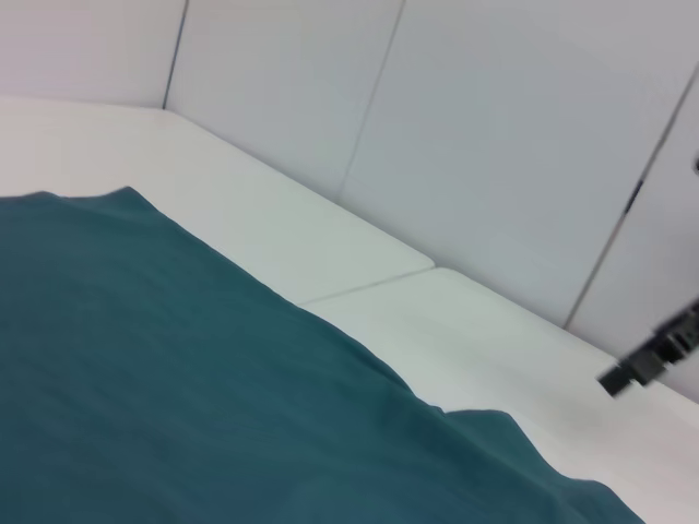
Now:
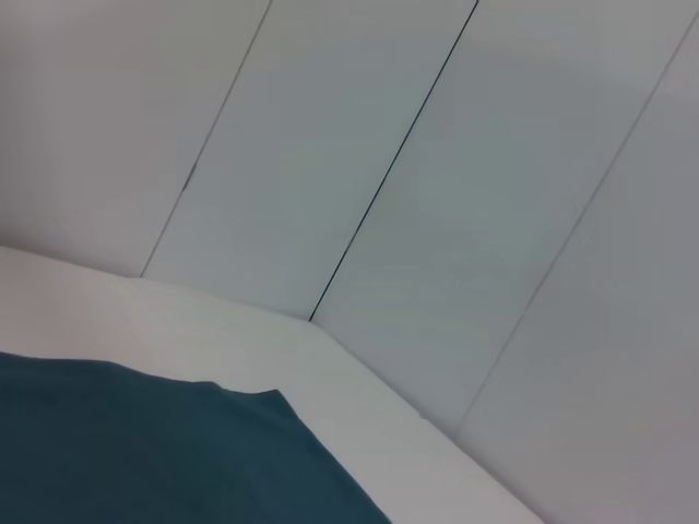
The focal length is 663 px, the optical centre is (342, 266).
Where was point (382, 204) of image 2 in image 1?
out of view
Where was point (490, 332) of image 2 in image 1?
[357, 80]
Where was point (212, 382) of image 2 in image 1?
[45, 192]
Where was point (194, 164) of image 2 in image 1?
out of view
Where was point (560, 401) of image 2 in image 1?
[435, 138]
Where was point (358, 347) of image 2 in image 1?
[223, 127]
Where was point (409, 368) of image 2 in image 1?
[280, 138]
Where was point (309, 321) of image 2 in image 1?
[163, 108]
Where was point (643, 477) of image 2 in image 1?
[521, 195]
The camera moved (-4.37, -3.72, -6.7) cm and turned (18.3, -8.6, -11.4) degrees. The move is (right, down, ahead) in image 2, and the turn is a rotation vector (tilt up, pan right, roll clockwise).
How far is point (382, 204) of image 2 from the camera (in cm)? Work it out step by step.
In image 1: out of view, so can't triangulate
Estimated depth ~ 122.6 cm
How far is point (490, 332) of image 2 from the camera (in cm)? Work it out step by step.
In image 1: (357, 80)
Lens distortion: small
Corrected for the turn = (357, 80) rotated by (-18.3, 8.6, 11.4) degrees = (471, 311)
Parallax in y = 311 - 332 = -21 px
Pixels from centre = 311 - 266 = 45 px
Depth = (focal length * move down - pixels from centre * move ahead) / parallax = (663 * (-3.72) - 45 * (-6.7)) / (-21) = (-2466.36 - (-301.5)) / (-21) = -2164.86 / (-21) = 103.1 cm
